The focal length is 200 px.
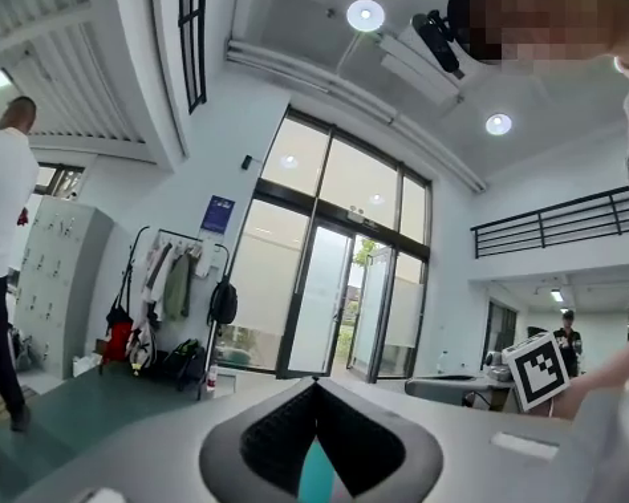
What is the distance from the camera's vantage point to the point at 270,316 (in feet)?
8.271

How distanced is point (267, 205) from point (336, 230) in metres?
1.100

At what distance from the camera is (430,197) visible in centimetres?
412.8

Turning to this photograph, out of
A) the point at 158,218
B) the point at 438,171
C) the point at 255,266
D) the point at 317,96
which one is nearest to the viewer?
the point at 158,218

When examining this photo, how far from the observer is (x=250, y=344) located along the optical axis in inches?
92.86

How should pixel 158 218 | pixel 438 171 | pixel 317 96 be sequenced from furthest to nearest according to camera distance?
pixel 438 171 > pixel 317 96 > pixel 158 218

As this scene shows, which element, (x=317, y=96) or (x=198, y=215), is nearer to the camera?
(x=198, y=215)

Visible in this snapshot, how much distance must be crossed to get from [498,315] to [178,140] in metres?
7.824

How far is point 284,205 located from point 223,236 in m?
1.040

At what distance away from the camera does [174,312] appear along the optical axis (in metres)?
1.488

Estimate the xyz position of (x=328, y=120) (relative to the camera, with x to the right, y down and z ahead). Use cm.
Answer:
(25.0, -244.3, 346.7)

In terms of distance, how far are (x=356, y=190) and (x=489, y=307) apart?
4515 mm

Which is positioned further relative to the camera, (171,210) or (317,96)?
(317,96)

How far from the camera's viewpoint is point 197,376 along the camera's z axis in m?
1.553

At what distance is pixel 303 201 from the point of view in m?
2.948

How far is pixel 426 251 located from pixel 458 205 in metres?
1.578

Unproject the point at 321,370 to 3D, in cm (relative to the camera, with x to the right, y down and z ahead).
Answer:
(10.6, 173.8, 260.4)

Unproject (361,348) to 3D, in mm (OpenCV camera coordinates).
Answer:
(845, 1707, 3241)

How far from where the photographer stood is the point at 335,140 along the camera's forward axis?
11.463 feet

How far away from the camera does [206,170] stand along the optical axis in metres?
2.287

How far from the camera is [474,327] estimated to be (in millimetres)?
3662

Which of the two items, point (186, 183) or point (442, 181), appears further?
point (442, 181)

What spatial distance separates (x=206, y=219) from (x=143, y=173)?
105.3 centimetres
